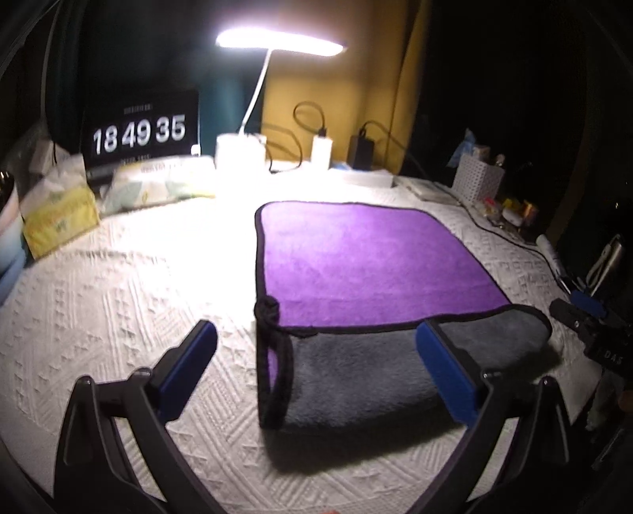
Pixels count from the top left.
Prompt: From where this photo was taken, how far away is the woven cloth at column 119, row 297? Use inches. Tell me briefly.
Response: 6.5 inches from the camera.

Prompt: In terms of depth, which comes first from the camera: pixel column 245, row 411 or pixel column 224, row 106? Tell me briefly.
Response: pixel column 245, row 411

Prompt: dist the woven cloth at column 119, row 297 to pixel column 323, row 101? Use inches. Tell me briefly.
Response: 18.0 inches

Prompt: What's the straight distance from pixel column 283, row 89 over to pixel column 407, row 195? Use inches. Tell me briefly.
Response: About 12.7 inches, straight-line.

